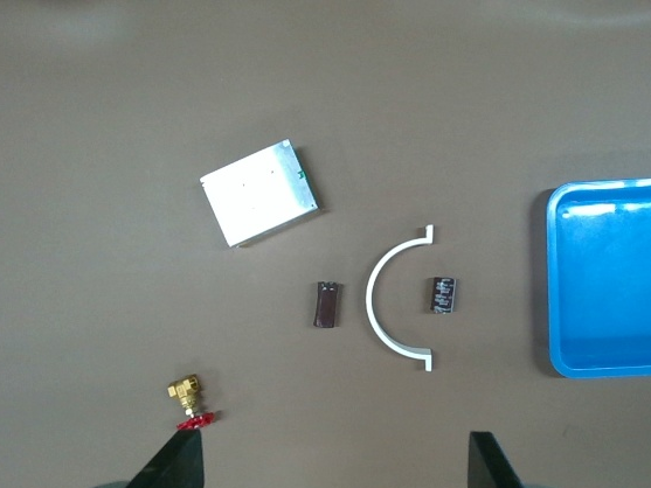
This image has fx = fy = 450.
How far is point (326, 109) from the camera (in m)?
0.626
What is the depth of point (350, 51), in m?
0.620
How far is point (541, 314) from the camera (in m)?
0.637
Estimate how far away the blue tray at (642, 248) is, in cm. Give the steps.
Actual span ≈ 26.0 cm
Opposite edges: (639, 179), (644, 374)
Apparent span = √((644 − 639)² + (374 − 179)²) = 195 px
Depth = focal length × actual span ÷ apparent span = 450 × 26.0 ÷ 195 = 60.0 cm
